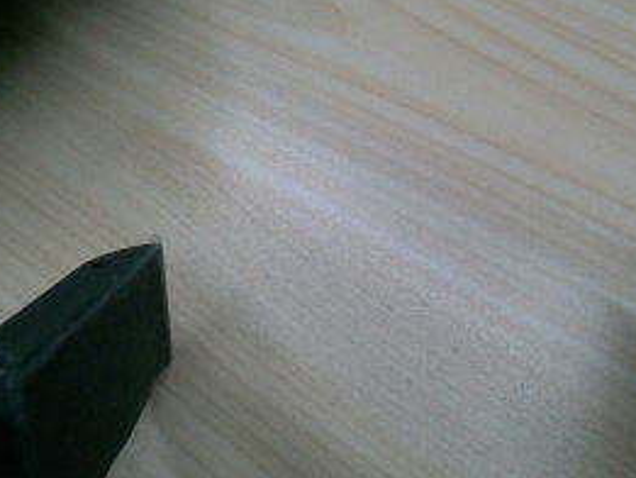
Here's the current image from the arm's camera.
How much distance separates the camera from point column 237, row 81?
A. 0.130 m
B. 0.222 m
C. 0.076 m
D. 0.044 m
A.

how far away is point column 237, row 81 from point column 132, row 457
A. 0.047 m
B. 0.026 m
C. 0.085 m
C.

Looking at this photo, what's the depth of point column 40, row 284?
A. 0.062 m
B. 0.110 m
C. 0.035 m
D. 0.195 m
B.

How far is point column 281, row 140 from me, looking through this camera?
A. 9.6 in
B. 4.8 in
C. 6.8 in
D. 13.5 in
B.

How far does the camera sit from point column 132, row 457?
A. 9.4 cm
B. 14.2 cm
A.

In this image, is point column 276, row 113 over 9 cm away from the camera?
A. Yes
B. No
A.

